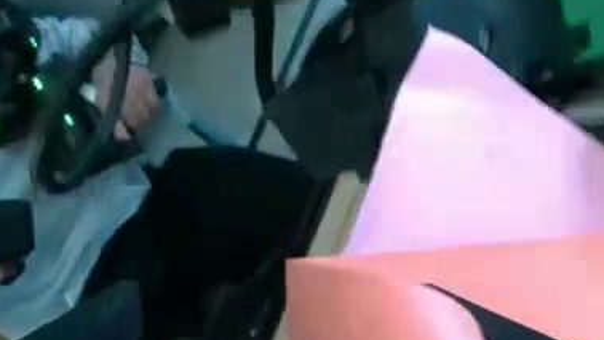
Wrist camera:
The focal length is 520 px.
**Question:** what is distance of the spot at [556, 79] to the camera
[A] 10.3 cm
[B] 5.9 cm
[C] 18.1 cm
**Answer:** C

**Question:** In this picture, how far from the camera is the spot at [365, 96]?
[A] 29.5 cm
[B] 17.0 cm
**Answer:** B

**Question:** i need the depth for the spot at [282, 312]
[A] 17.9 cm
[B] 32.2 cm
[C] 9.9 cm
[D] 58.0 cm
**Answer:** B

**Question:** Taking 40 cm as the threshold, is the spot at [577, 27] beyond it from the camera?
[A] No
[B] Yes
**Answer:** A

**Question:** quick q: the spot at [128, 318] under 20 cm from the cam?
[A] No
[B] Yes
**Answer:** B

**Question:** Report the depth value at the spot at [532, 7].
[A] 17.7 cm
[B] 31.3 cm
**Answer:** A

